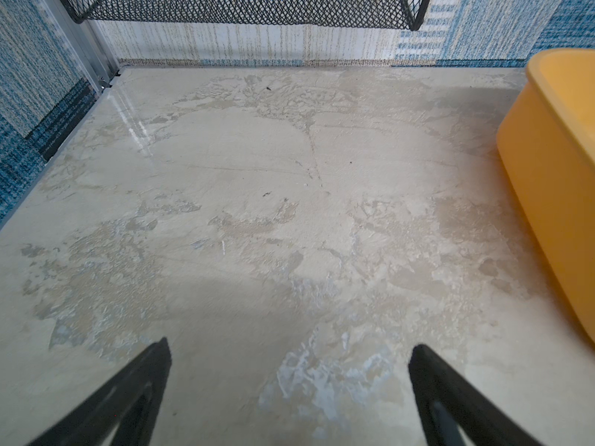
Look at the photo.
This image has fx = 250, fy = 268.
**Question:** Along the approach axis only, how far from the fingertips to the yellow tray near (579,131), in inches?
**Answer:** 3.7

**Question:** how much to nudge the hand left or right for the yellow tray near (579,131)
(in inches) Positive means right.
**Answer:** +6.9

